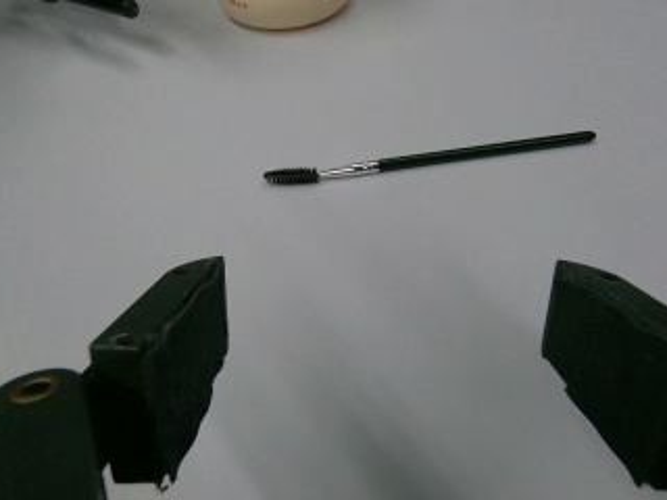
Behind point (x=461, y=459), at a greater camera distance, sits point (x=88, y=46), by 186 millimeters.
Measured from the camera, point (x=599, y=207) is 195 millimeters away.
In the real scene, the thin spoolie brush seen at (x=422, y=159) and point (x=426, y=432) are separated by 127 millimeters, point to point.
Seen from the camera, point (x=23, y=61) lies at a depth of 319 millimeters.
